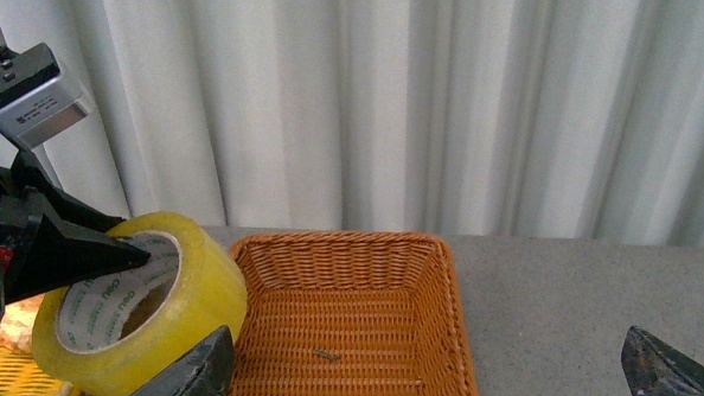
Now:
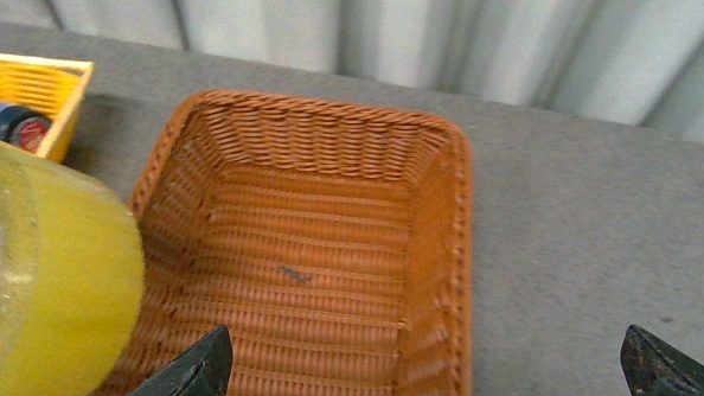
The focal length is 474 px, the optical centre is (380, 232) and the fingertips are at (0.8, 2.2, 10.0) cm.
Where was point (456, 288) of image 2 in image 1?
[456, 334]
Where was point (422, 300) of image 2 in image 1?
[431, 357]
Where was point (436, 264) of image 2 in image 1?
[438, 326]
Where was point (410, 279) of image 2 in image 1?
[420, 349]
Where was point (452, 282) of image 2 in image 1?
[452, 331]
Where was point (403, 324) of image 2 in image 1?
[419, 381]
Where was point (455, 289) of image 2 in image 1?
[456, 335]
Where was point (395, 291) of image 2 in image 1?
[409, 359]
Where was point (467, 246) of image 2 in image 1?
[458, 306]
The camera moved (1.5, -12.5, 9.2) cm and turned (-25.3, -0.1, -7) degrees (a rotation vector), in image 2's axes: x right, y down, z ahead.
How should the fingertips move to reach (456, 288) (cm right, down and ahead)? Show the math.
Same point in image 1: (456, 334)
Lens distortion: small
Without the rotation = (456, 334) rotated by (25.3, 0.1, 7) degrees = (457, 130)
Disparity in y = 130 - 288 = -158 px
Pixels from centre = 130 - 232 = -102 px
Depth = (focal length * move down - pixels from centre * move ahead) / disparity = (474 * (-12.5) - (-102) * 9.2) / (-158) = (-5925 - (-938.4)) / (-158) = -4986.6 / (-158) = 31.6 cm
Right of the camera = (x - centre x) * depth / focal length = (456 - 380) * 31.6 / 474 = 5.1 cm
Down from the camera = (y - centre y) * depth / focal length = (288 - 232) * 31.6 / 474 = 3.7 cm
Offset = (right, down, depth) - fingertips = (5.1, 3.7, 31.6) - (0.8, 2.2, 10.0) = (4.3, 1.5, 21.6) cm
If I closed now, would that point be between the fingertips? no
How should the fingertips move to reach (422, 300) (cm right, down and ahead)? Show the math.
Same point in image 1: (431, 357)
Lens distortion: small
Without the rotation = (431, 357) rotated by (25.3, 0.1, 7) degrees = (428, 150)
Disparity in y = 150 - 300 = -150 px
Pixels from centre = 150 - 232 = -82 px
Depth = (focal length * move down - pixels from centre * move ahead) / disparity = (474 * (-12.5) - (-82) * 9.2) / (-150) = (-5925 - (-754.4)) / (-150) = -5170.6 / (-150) = 34.5 cm
Right of the camera = (x - centre x) * depth / focal length = (422 - 380) * 34.5 / 474 = 3.1 cm
Down from the camera = (y - centre y) * depth / focal length = (300 - 232) * 34.5 / 474 = 4.9 cm
Offset = (right, down, depth) - fingertips = (3.1, 4.9, 34.5) - (0.8, 2.2, 10.0) = (2.3, 2.7, 24.5) cm
If I closed now, would that point be between the fingertips? no
